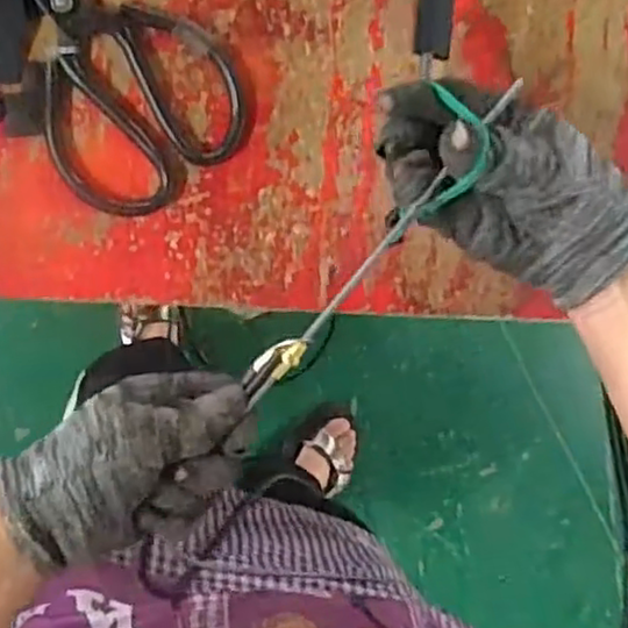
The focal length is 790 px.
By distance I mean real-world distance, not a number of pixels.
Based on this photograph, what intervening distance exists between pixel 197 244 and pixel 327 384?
0.856 m

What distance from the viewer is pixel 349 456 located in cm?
128.6

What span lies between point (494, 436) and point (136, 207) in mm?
1061

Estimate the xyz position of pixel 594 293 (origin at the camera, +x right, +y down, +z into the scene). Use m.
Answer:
(0.124, -0.010, 0.376)

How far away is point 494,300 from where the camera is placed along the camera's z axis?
0.536m

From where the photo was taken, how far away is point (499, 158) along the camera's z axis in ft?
1.118

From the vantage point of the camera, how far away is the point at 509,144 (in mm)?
347

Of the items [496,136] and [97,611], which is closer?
[496,136]

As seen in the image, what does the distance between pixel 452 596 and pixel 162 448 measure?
117.8 cm

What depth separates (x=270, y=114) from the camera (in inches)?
18.77

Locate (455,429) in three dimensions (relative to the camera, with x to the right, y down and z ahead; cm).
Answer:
(23.2, 19.3, 139.3)

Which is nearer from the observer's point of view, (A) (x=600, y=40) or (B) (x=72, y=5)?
(B) (x=72, y=5)

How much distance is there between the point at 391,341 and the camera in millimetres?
1338

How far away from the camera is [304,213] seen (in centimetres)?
49.3

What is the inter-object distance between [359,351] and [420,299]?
811 mm

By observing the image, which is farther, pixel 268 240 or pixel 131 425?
pixel 268 240

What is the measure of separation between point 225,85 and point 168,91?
3.5cm

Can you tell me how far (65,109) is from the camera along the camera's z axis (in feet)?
1.478

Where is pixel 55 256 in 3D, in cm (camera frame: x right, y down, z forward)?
(-16.0, -3.6, 46.7)

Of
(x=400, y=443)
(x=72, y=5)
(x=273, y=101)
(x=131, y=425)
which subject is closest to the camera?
(x=131, y=425)

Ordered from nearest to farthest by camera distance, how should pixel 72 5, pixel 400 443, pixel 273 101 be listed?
pixel 72 5 < pixel 273 101 < pixel 400 443

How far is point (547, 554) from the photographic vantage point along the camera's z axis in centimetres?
143.4

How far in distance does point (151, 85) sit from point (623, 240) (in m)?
0.271
